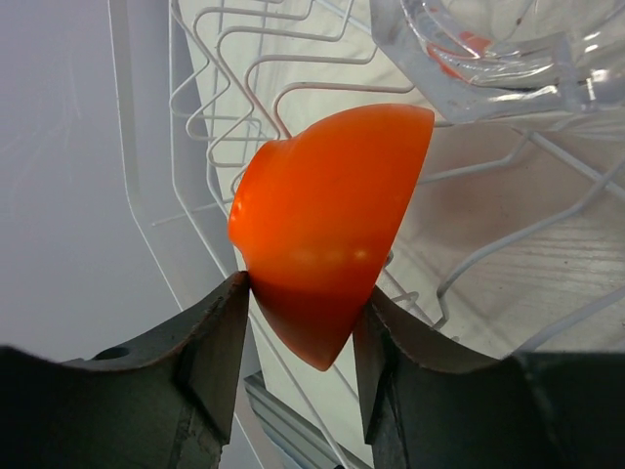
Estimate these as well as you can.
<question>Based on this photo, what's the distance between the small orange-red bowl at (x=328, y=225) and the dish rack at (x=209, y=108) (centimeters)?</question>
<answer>Best guess: 35.1 cm.</answer>
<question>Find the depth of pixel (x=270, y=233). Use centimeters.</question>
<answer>Pixel (x=270, y=233) sits about 12.9 cm away.</answer>
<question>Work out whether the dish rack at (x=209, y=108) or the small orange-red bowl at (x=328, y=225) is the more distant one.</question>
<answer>The dish rack is deeper.</answer>
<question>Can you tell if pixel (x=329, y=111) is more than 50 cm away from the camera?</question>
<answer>no</answer>
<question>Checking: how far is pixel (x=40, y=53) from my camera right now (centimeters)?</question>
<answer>About 37.3 cm.</answer>
